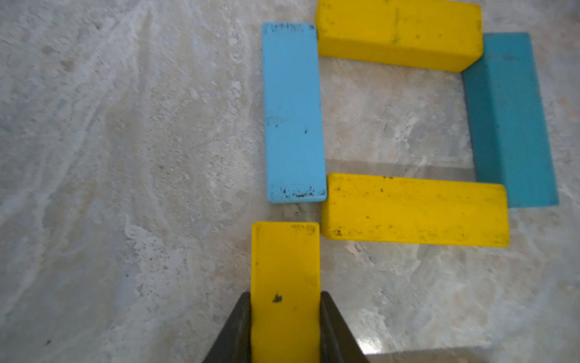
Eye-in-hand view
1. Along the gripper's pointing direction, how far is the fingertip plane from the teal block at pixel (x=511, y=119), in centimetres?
Approximately 4.8 centimetres
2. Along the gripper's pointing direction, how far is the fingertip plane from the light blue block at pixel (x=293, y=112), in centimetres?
Approximately 4.2 centimetres
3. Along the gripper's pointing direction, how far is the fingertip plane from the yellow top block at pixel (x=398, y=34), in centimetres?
Approximately 6.7 centimetres
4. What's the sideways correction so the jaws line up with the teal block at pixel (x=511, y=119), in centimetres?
Right 11.9 centimetres
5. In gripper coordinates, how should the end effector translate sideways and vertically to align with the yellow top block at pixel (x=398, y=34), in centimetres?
Right 5.9 centimetres, then up 10.6 centimetres
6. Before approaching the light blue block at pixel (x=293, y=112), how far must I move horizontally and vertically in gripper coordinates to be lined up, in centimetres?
Right 0.4 centimetres, then up 7.2 centimetres
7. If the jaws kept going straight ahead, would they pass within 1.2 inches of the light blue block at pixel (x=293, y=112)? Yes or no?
No
